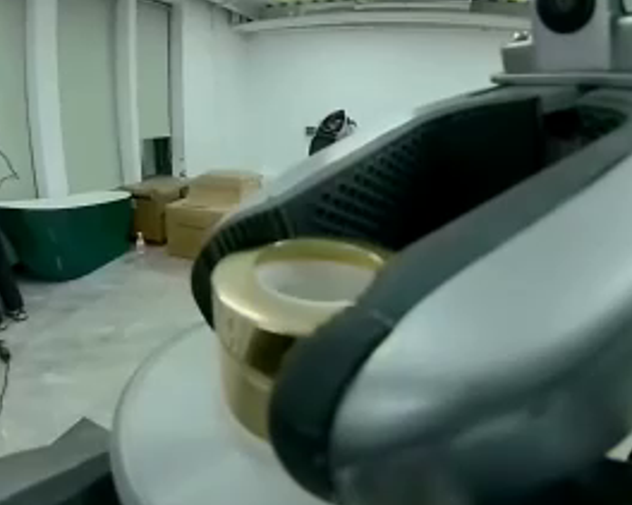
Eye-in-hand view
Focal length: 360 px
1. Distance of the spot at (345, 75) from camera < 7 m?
yep
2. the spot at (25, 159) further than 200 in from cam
nope
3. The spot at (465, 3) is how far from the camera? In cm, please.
352.7 cm
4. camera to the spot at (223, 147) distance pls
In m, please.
5.143 m
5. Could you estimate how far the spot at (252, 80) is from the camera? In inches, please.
207.2 in
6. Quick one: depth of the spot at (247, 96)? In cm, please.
539.0 cm
